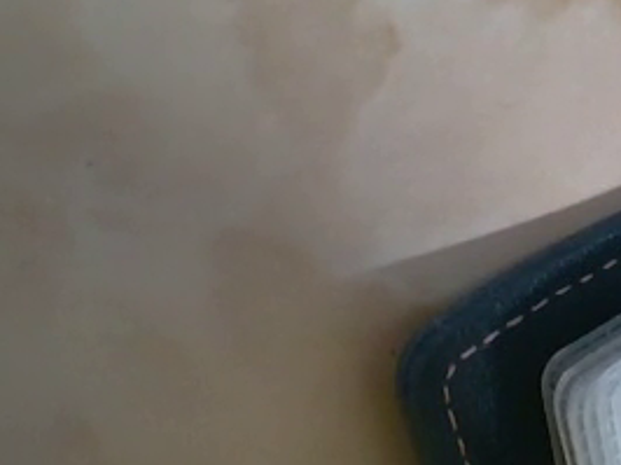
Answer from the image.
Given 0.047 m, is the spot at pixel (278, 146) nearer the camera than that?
No
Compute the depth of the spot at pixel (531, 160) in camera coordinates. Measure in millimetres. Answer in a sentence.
The spot at pixel (531, 160) sits 84 mm from the camera.
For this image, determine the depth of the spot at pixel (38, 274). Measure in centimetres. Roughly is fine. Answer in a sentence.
The range from the camera to the spot at pixel (38, 274) is 7 cm.
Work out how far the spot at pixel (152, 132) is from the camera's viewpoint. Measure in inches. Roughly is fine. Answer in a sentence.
The camera sees the spot at pixel (152, 132) at a depth of 3 in.
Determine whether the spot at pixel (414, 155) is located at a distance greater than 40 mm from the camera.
Yes
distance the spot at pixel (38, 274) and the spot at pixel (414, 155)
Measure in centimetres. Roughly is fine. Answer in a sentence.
A string stretched from the spot at pixel (38, 274) to the spot at pixel (414, 155) would measure 3 cm.
